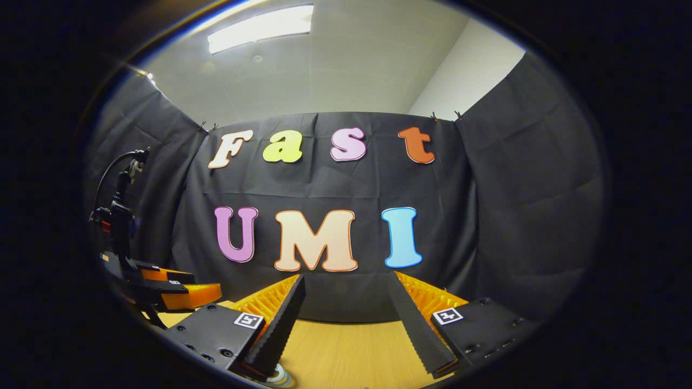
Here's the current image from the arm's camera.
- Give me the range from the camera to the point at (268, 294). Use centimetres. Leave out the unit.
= 10.1
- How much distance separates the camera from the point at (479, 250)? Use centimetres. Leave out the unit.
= 70.6
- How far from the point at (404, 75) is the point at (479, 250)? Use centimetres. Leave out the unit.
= 229.8
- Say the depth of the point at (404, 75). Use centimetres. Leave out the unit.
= 159.2
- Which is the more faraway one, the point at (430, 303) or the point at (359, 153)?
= point at (359, 153)
